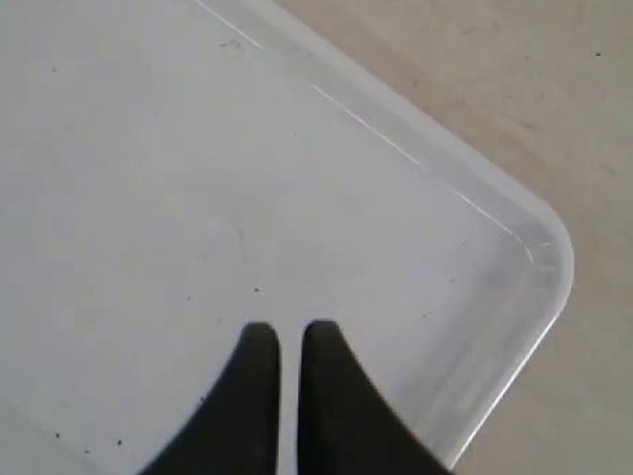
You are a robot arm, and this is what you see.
Does the camera see the surface at [618, 418] from a shorter distance than the surface at [336, 422]? Reply YES or NO.
=> NO
What's the distance from my viewpoint to the surface at [13, 227]? Answer in a sentence.
=> Seen from the camera, the surface at [13, 227] lies at a depth of 9.9 inches.
What's the 3D distance the surface at [618, 418] to the surface at [13, 227]? Answer in a sentence.
=> From the surface at [618, 418] to the surface at [13, 227] it is 9.4 inches.
